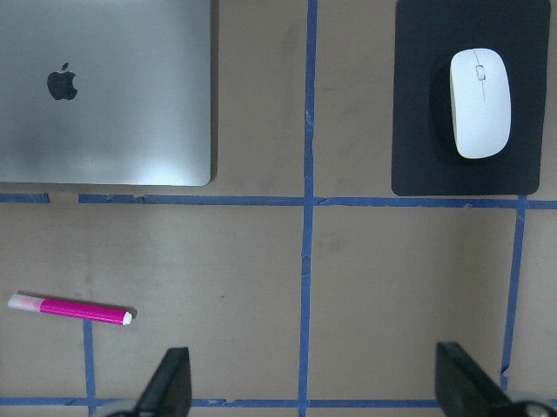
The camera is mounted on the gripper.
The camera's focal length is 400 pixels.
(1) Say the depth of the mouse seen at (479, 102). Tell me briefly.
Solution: Close to 40.8 centimetres.
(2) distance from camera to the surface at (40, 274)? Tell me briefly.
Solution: Its depth is about 44.8 centimetres.
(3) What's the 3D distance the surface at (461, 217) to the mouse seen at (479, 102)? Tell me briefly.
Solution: Looks like 12.5 centimetres.
